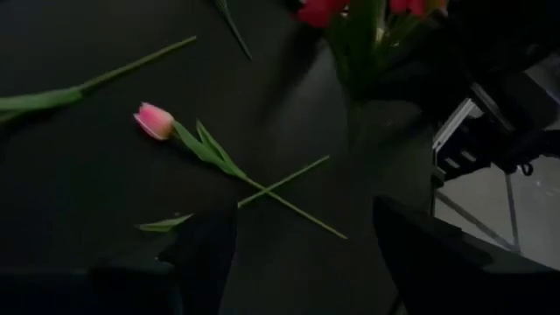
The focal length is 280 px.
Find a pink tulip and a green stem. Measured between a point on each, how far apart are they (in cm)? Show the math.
Pink tulip: pixel (154, 119), depth ≈ 33.9 cm
Green stem: pixel (248, 179), depth ≈ 38.8 cm
Gap across the image ≈ 13.1 cm
Depth gap = 38.8 − 33.9 = 4.9 cm
Distance = √(gap across the image² + depth gap²) = √(13.1² + 4.9²) = 14.0 cm
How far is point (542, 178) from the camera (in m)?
2.83
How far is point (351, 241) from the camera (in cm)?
42.8
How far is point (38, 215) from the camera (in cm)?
27.4
